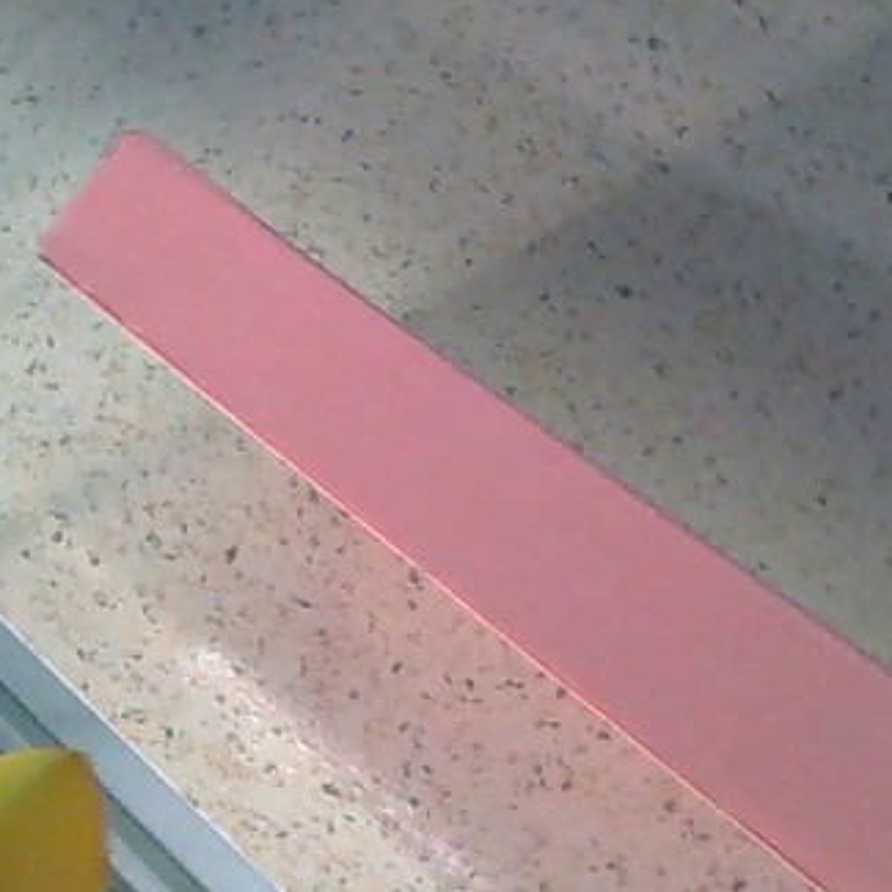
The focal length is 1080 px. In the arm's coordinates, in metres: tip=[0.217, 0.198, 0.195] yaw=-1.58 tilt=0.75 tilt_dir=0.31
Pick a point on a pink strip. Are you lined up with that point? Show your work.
Pink strip: at (766, 708)
Where the gripper would land if lowered straight down: (650, 754)
Error right in the picture: about 0.016 m
Error up in the picture: about 0.005 m
Picture right, in the arm's axes = (cos(yaw), sin(yaw)) = (cos(-1.58), sin(-1.58)) = (-0.009, -1.000)
Picture up, in the arm's axes = (-sin(yaw), cos(yaw)) = (1.000, -0.009)
Move = error right * picture right + error up * picture up = 0.016 * (-0.009, -1.000) + 0.005 * (1.000, -0.009) = (0.005, -0.016) m
Goal = tip + move = (0.217, 0.198) + (0.005, -0.016) = (0.222, 0.182) m
Distance to move = sqrt(0.005^2 + (-0.016)^2) = 0.017 m
Lined up (within 0.02 m)? 0.017 < 0.02, so yes
